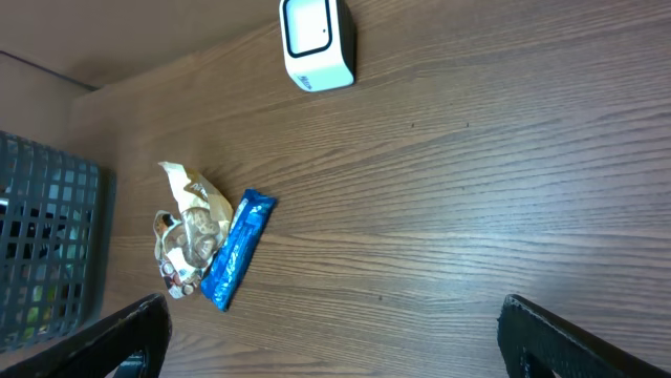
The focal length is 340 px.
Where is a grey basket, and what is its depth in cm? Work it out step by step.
Location: (57, 188)
Edge pixels: (57, 151), (57, 336)
Size in pixels = 336 - 151 = 185 px
Physical size ≈ 34.6 cm
Distance from the camera = focal length * physical size / size in pixels = 340 * 34.6 / 185 = 63.6 cm
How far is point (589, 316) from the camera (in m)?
0.317
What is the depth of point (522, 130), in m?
0.373
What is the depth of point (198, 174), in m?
0.557
